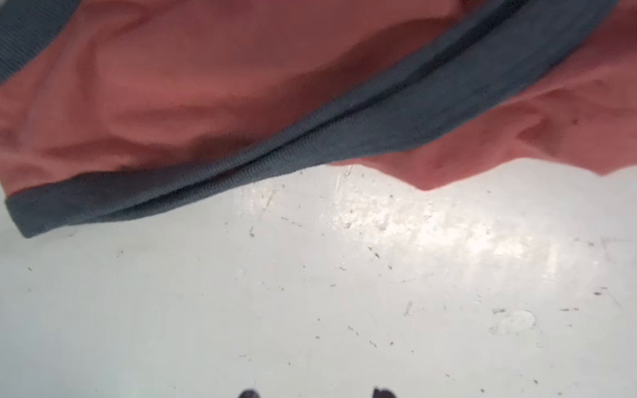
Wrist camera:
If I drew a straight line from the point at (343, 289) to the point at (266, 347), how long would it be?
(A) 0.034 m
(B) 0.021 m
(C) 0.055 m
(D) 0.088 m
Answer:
C
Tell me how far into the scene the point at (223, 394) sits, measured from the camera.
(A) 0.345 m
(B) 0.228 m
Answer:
B
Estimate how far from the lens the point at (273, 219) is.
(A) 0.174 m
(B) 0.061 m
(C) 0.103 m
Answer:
A
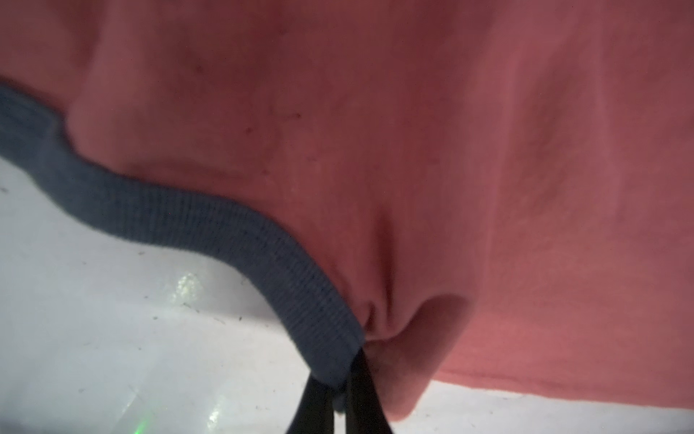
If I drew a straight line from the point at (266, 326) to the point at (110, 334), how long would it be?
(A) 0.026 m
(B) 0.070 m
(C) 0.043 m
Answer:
B
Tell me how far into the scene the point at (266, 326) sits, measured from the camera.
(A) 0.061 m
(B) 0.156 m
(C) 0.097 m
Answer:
C
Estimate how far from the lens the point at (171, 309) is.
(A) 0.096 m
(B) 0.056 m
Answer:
A
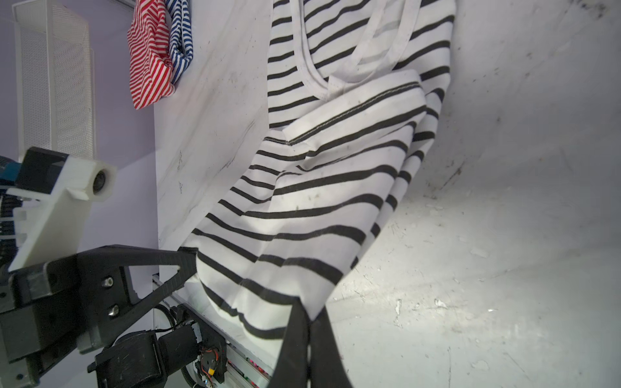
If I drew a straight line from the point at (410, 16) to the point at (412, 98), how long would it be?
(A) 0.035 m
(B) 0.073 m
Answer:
B
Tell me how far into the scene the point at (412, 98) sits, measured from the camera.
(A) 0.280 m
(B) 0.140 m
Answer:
B
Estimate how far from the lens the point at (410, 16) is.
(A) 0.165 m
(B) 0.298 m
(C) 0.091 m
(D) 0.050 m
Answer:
A
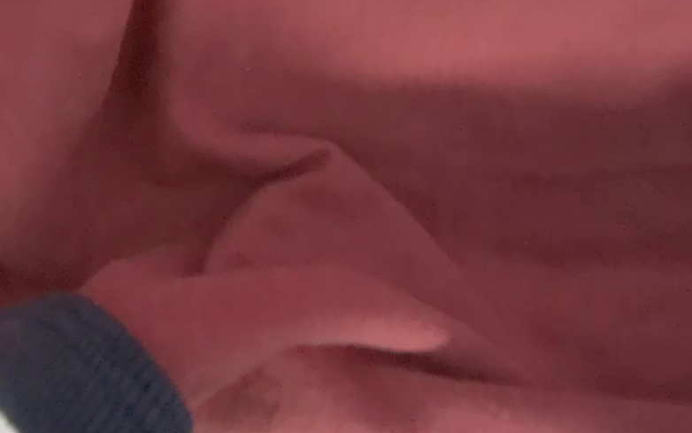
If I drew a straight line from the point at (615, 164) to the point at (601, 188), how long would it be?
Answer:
0.005 m.
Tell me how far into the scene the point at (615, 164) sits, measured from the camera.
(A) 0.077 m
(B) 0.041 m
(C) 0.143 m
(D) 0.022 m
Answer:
C
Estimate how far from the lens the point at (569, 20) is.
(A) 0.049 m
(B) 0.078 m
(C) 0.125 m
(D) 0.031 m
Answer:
C
